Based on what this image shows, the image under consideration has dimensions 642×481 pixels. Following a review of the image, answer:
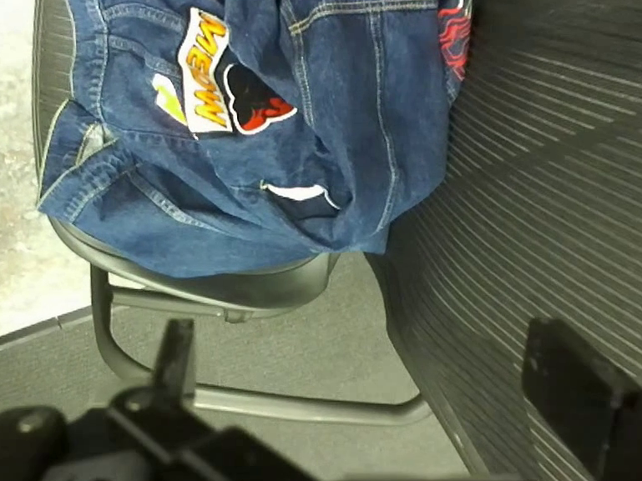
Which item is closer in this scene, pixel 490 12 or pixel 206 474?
pixel 206 474

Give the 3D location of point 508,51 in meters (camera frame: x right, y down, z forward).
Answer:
(0.173, -0.178, 0.612)

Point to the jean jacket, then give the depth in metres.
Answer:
(245, 155), 0.607 metres

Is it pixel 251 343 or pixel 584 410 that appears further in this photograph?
pixel 251 343

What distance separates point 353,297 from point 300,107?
86.4 cm

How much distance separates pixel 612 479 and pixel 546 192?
496 mm

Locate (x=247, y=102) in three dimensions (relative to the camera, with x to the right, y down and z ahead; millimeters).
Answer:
(-75, -139, 617)

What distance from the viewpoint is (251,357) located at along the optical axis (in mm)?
1415

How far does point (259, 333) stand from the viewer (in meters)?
1.40

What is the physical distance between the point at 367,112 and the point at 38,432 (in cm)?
51.6

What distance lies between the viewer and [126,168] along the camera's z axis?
69.4cm

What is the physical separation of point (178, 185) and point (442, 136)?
0.966 feet

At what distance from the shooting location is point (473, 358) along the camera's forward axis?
24.09 inches

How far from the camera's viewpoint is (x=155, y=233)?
0.71 metres

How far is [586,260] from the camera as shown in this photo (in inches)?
20.40

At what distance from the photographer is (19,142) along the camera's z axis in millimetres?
1167

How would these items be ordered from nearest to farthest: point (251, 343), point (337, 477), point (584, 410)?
point (584, 410) < point (251, 343) < point (337, 477)

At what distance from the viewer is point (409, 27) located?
600 millimetres

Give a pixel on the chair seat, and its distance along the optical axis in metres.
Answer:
[249,291], 0.813 metres
